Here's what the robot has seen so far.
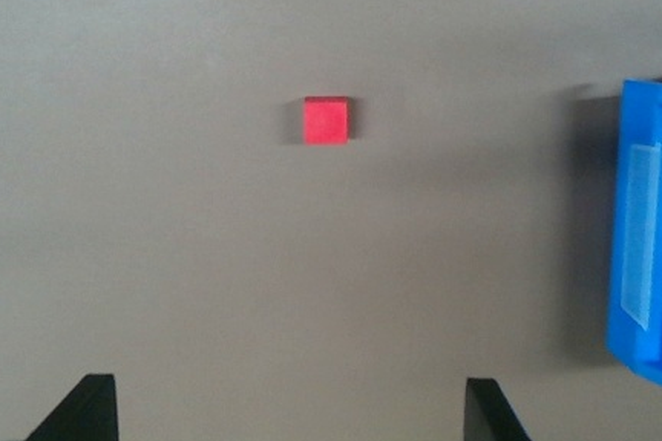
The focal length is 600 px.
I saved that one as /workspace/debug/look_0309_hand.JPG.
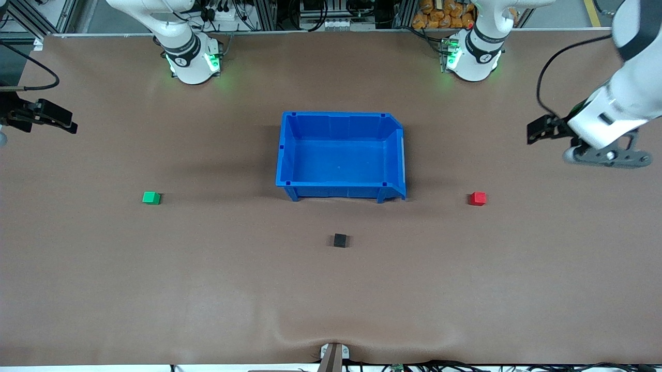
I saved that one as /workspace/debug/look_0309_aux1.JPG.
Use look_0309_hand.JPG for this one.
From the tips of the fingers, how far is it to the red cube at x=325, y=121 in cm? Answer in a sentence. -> I estimate 34.3 centimetres.
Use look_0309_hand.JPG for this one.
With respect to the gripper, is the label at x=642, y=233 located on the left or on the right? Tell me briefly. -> Going by the photo, right.
